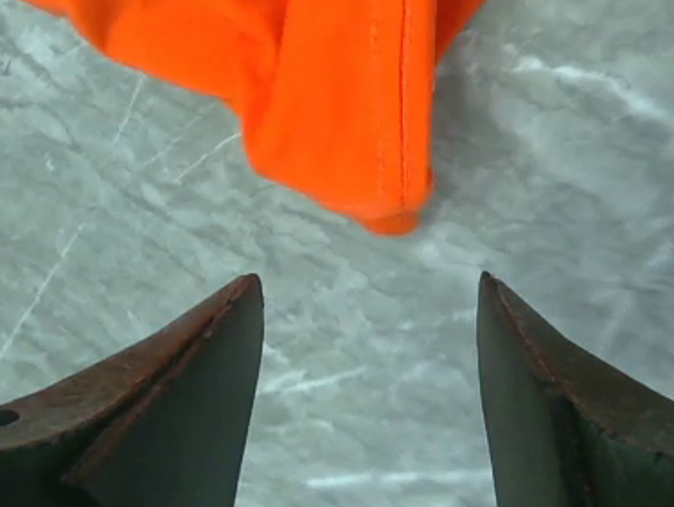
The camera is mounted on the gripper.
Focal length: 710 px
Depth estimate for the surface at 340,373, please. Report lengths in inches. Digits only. 10.0
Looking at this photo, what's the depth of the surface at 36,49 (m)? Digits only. 0.224
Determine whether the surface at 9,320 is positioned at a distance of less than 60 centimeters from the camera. Yes
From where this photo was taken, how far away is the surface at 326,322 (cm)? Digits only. 24.7
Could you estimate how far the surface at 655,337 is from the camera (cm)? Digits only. 22.9
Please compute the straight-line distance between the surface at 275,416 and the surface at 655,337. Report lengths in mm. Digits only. 137
